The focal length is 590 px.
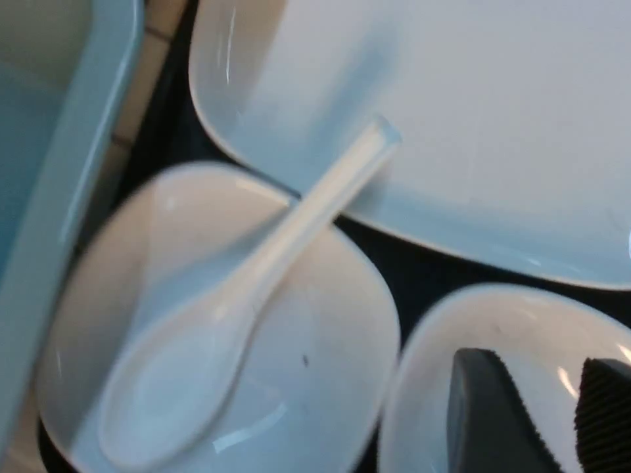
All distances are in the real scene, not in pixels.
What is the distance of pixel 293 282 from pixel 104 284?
2.94 inches

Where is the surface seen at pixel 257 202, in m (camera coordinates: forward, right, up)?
(0.235, -0.023, 0.014)

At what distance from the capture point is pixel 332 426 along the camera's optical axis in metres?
0.241

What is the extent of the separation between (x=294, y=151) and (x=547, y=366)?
14.9cm

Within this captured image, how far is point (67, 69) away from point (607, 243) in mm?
245

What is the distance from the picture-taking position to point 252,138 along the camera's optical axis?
237 mm

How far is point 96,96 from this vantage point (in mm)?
161

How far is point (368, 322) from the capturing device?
0.786 feet

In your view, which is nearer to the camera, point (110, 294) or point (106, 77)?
point (106, 77)

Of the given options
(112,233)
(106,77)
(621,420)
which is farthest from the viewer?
(112,233)

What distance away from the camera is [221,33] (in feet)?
0.754

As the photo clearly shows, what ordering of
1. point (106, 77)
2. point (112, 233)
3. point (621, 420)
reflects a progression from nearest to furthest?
point (621, 420), point (106, 77), point (112, 233)

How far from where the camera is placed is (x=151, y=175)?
241 millimetres

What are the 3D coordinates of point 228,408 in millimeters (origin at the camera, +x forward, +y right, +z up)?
(245, -36, -71)

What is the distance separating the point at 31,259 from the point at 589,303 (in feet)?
0.758

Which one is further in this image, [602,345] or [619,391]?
[602,345]

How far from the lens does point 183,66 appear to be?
24.4 cm

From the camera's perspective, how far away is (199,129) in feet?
0.805

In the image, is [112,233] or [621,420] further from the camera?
[112,233]

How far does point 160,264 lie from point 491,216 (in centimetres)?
14.4

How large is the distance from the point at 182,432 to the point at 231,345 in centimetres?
3.9

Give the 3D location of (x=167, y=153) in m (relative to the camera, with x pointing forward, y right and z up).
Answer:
(0.244, -0.060, 0.034)

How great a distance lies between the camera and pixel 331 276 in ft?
0.799
